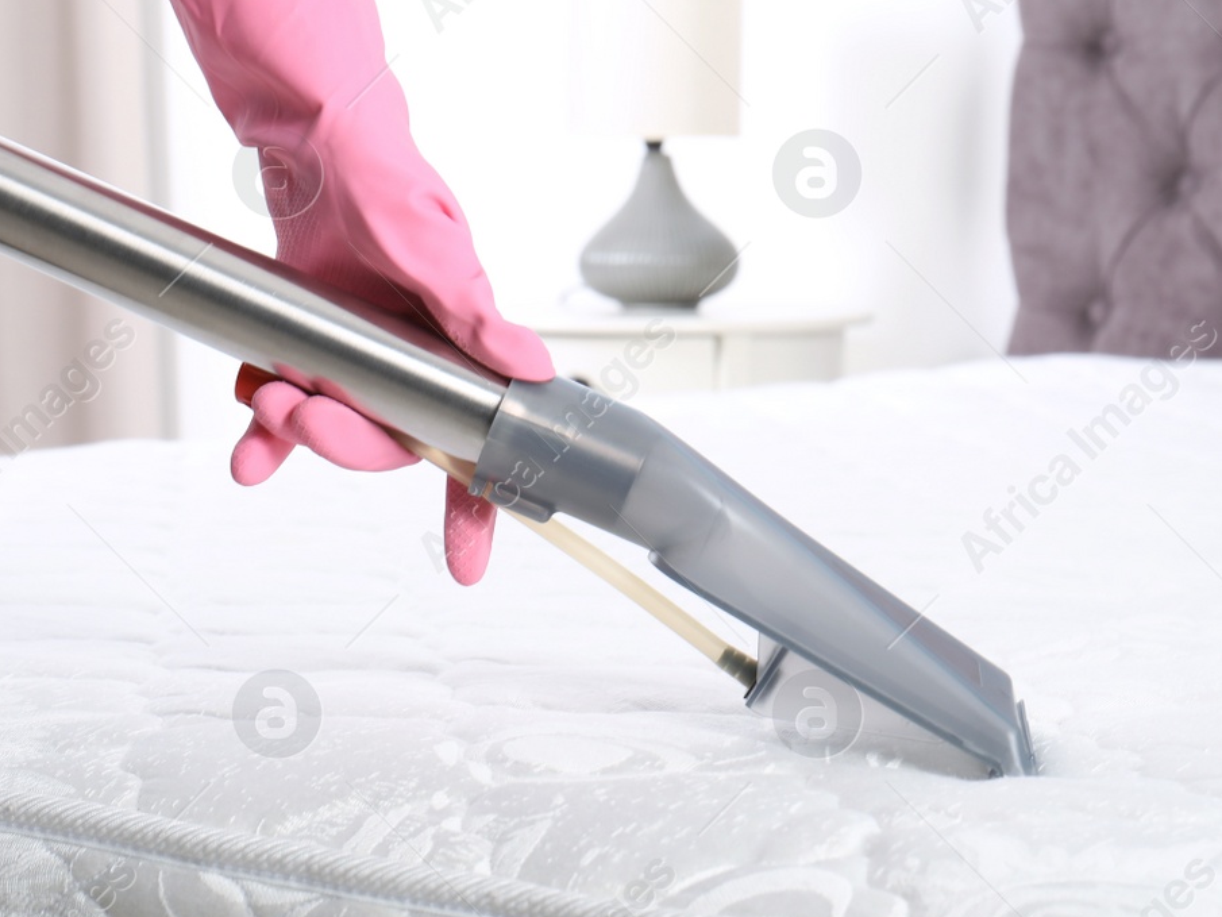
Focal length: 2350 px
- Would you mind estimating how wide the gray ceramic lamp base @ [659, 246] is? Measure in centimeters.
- Something like 17.7 centimeters.
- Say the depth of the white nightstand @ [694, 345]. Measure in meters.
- Around 2.754 meters.
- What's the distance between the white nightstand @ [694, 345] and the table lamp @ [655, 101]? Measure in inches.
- Roughly 11.5 inches in a straight line.
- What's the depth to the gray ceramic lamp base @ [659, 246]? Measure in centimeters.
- It's roughly 280.7 centimeters from the lens.
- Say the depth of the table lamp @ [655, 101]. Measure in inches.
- Approximately 109.1 inches.
